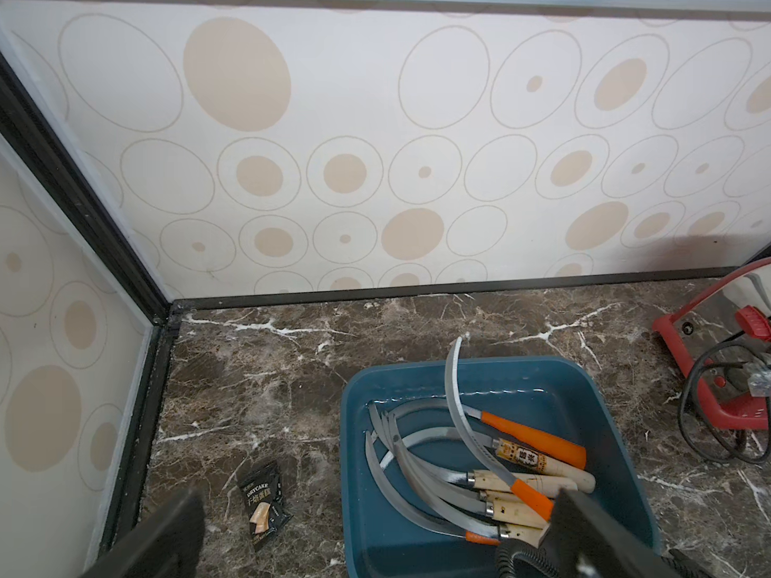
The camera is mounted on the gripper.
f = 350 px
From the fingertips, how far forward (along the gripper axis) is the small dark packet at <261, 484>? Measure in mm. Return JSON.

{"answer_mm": 234}

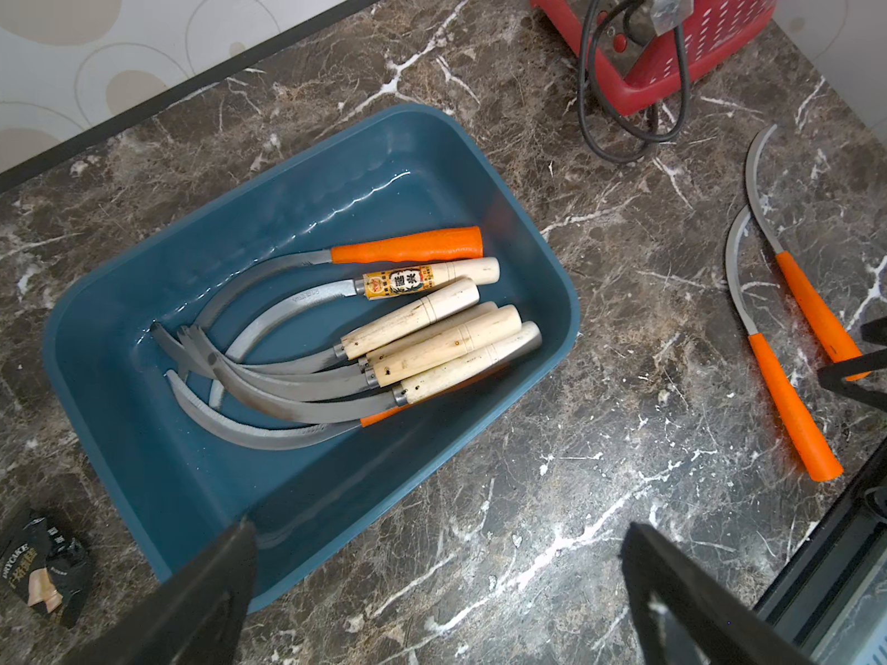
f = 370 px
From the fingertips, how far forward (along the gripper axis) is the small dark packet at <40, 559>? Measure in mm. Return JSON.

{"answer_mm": 108}

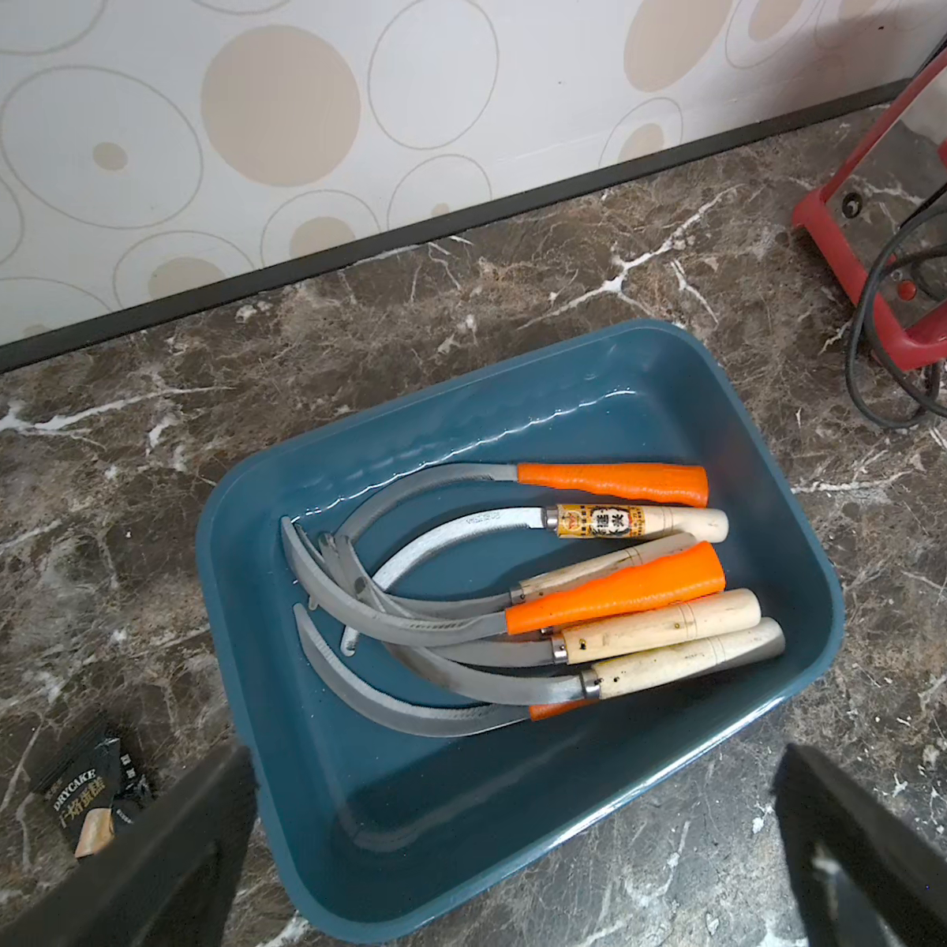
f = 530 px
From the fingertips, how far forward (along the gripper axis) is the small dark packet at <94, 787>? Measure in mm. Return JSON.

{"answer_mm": 125}

